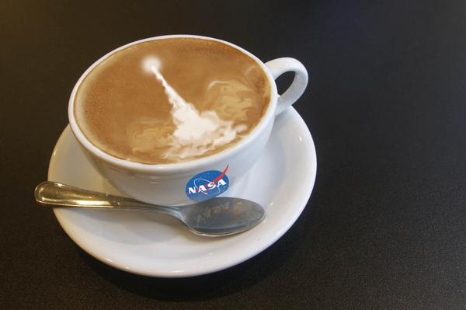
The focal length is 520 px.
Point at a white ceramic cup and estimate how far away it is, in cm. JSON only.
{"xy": [180, 172], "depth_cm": 27.0}
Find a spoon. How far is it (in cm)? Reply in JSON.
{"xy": [188, 214], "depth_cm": 30.6}
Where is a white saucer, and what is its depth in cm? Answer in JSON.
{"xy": [167, 234], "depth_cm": 30.2}
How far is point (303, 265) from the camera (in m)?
0.296
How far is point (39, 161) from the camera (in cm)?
35.7
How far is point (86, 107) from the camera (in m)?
0.300
